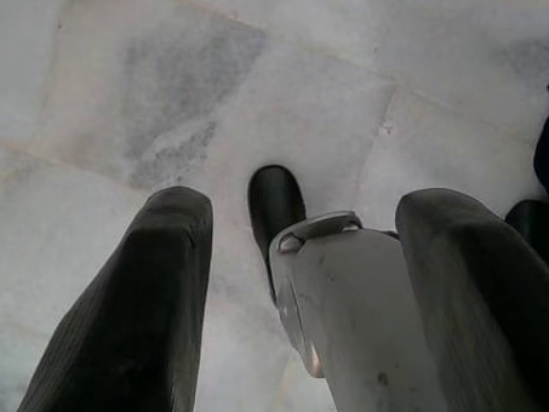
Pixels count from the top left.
**Question:** How far back from the lens is the point at <278, 67>?
**Answer:** 626 mm

**Question:** Need depth of the point at <249, 75> from the camera.
**Answer:** 625 mm

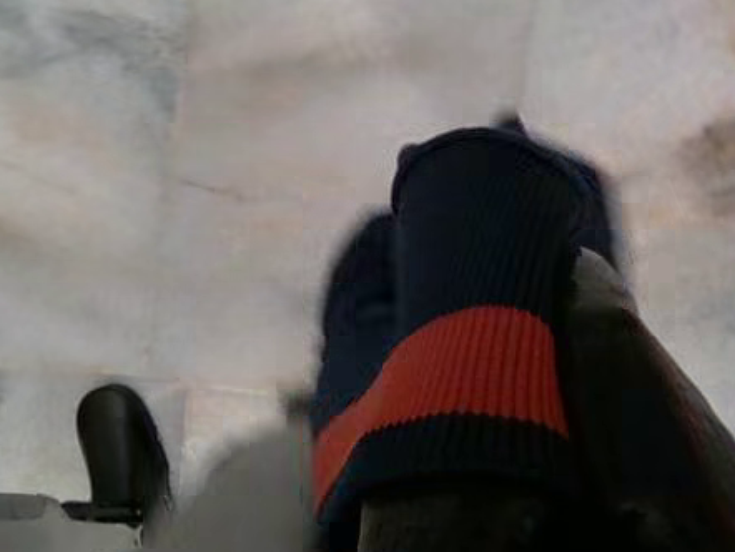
**Question:** How far back from the lens is the point at <526, 14>?
**Answer:** 616 mm

**Question:** Need depth of the point at <245, 34> from the camera.
**Answer:** 629 mm

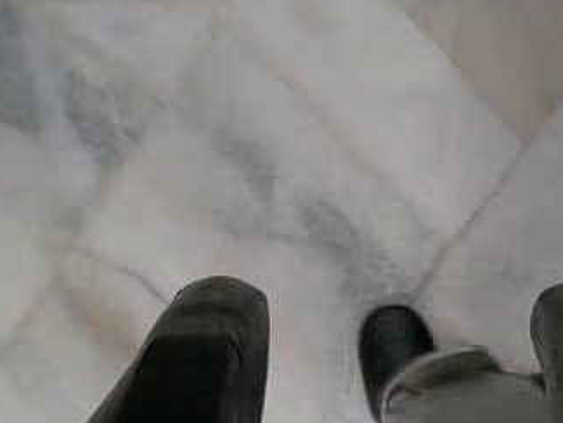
**Question:** How far back from the lens is the point at <220, 174>?
**Answer:** 643 mm

**Question:** Need depth of the point at <12, 312> from the camera.
**Answer:** 659 mm

